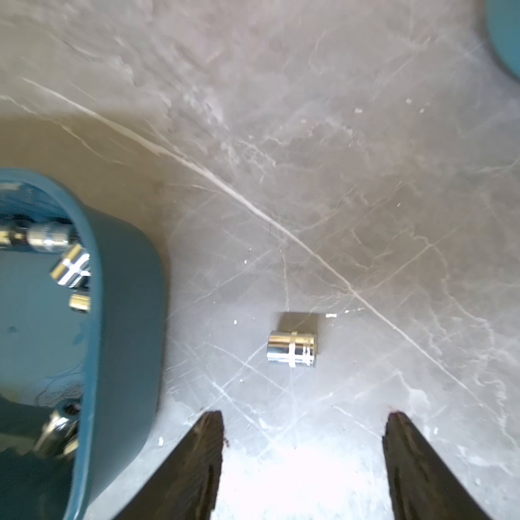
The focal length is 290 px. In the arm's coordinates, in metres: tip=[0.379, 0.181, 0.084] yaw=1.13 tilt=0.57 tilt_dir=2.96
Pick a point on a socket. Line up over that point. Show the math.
Socket: at (291, 348)
Spot straight below the gripper: (317, 366)
Error right in the picture ≈ -0.014 m
Error up in the picture ≈ 0.011 m
Picture right, in the arm's axes = (cos(yaw), sin(yaw)) = (cos(1.13), sin(1.13)) = (0.427, 0.904)
Picture up, in the arm's axes = (-sin(yaw), cos(yaw)) = (-0.904, 0.427)
Move = error right × picture right + error up × picture up = -0.014 × (0.427, 0.904) + 0.011 × (-0.904, 0.427) = (-0.016, -0.008) m
New position = tip + move = (0.379, 0.181) + (-0.016, -0.008) = (0.363, 0.173) m
Length of the move = √((-0.016)² + (-0.008)²) = 0.018 m
Lined up before moving (within 0.02 m)? 0.018 < 0.02, so yes
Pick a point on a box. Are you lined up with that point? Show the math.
Box: at (126, 293)
Spot straight below the gripper: (317, 366)
Error right in the picture ≈ -0.086 m
Error up in the picture ≈ 0.040 m
Picture right, in the arm's axes = (cos(yaw), sin(yaw)) = (cos(1.13), sin(1.13)) = (0.427, 0.904)
Picture up, in the arm's axes = (-sin(yaw), cos(yaw)) = (-0.904, 0.427)
Move = error right × picture right + error up × picture up = -0.086 × (0.427, 0.904) + 0.040 × (-0.904, 0.427) = (-0.073, -0.061) m
New position = tip + move = (0.379, 0.181) + (-0.073, -0.061) = (0.306, 0.120) m
Length of the move = √((-0.073)² + (-0.061)²) = 0.095 m
Lined up (within 0.02 m)? 0.095 ≥ 0.02, so no
